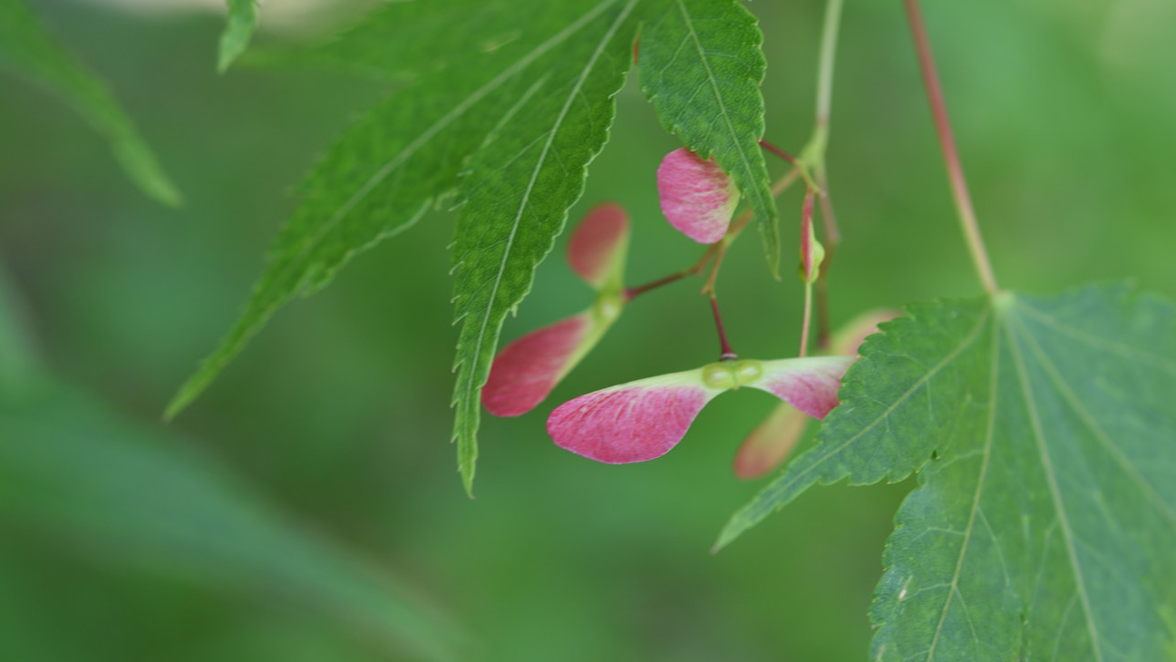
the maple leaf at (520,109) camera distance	13.3 centimeters
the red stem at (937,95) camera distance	14.1 centimeters
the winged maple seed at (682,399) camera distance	12.7 centimeters
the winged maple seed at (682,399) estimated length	2.3 centimeters
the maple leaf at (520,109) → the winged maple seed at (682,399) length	2.7 centimeters
